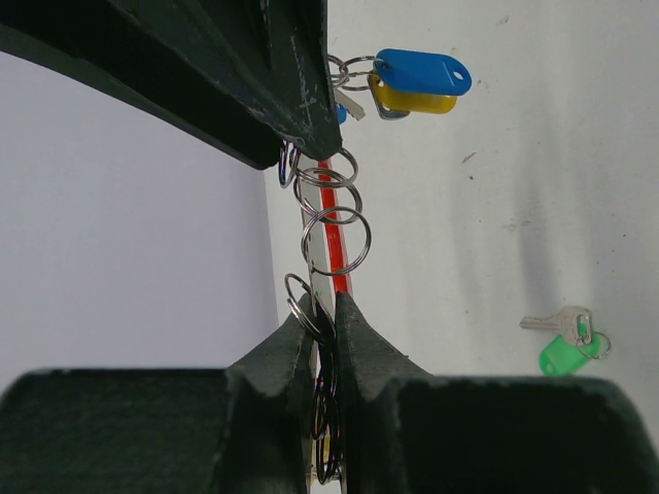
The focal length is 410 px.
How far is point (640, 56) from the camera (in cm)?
21.6
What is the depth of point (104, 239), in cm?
63.1
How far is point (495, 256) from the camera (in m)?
0.31
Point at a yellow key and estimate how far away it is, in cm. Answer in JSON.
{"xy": [399, 102], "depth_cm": 17.2}
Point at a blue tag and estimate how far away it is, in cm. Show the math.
Position in the image: (417, 72)
Edge pixels: (421, 93), (425, 53)
Size in the image = √((425 − 421)² + (93 − 53)²) = 40 px
True size ≈ 1.7 cm
Distance from the camera = focal length × true size ÷ size in the image = 410 × 1.7 ÷ 40 = 17.4 cm
